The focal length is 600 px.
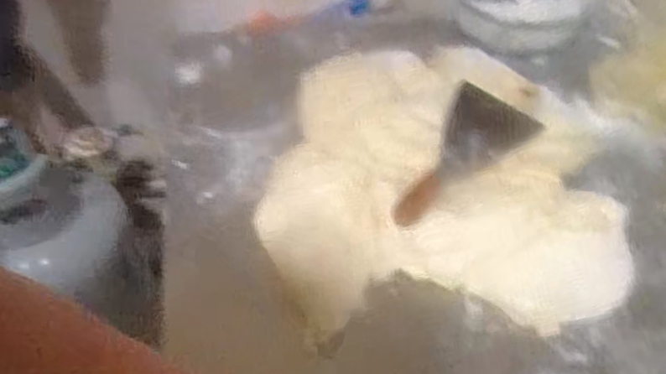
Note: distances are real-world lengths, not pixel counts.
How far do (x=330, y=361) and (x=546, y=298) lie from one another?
0.729 feet

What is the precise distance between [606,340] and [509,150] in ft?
0.728

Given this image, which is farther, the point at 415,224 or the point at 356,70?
the point at 356,70

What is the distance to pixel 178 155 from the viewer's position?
0.788 m

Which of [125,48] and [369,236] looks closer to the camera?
[369,236]

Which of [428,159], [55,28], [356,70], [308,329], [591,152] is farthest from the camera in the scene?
[55,28]

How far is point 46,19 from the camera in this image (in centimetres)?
107.7

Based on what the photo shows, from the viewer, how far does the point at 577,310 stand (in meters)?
0.599

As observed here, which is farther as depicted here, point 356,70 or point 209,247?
point 356,70

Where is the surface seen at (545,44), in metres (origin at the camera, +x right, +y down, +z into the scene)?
(0.303, -0.203, 0.862)

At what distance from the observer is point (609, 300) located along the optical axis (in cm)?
60.2

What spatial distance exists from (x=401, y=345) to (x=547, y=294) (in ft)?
0.502

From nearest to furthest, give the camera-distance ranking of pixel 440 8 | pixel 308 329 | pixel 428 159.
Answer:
pixel 308 329
pixel 428 159
pixel 440 8

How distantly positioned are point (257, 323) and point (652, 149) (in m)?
0.510

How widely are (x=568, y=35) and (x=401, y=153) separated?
359mm

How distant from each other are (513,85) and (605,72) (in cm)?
12.8

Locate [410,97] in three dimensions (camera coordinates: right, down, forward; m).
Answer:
(0.092, -0.106, 0.715)

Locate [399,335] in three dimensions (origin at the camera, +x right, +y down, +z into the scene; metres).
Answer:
(0.067, 0.150, 0.610)

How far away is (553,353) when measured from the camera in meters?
0.584

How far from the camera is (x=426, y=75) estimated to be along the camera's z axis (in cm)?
75.3

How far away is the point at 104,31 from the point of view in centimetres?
110.8

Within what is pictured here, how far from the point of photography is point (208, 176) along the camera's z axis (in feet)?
2.491

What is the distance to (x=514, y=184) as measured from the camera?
65.2 centimetres
